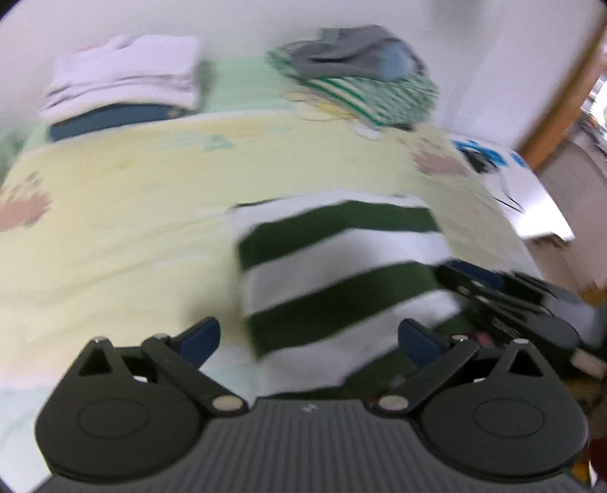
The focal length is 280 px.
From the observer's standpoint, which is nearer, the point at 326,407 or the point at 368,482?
the point at 368,482

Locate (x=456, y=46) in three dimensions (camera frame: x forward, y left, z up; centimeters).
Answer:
(56.0, -41.0, 58.4)

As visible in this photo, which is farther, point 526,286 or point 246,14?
point 246,14

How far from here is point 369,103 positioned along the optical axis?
0.43 metres

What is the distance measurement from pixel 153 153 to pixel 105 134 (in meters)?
0.10

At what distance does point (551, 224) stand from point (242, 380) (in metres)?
1.08

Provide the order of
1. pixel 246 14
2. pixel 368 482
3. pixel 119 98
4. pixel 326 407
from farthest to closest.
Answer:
pixel 246 14 > pixel 119 98 > pixel 326 407 > pixel 368 482

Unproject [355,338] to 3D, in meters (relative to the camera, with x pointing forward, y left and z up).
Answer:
(0.166, -0.027, -0.052)

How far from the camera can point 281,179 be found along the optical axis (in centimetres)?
31.6

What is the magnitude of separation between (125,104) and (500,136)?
1325 millimetres

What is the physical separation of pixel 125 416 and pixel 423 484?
65mm

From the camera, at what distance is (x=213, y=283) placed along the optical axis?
22.7 cm

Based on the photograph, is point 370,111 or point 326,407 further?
point 370,111

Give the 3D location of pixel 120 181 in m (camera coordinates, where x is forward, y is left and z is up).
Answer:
(0.259, 0.217, 0.081)

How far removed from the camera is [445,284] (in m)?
0.23

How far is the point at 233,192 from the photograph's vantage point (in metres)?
0.29

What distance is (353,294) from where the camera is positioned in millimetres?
182

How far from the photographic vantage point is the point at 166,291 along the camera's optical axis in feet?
0.69

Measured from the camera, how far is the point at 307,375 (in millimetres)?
151

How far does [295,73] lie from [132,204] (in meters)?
0.38

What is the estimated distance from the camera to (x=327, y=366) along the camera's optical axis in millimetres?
155

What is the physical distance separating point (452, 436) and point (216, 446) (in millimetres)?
50

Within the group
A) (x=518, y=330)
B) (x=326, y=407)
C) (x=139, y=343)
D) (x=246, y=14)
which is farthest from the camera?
(x=246, y=14)
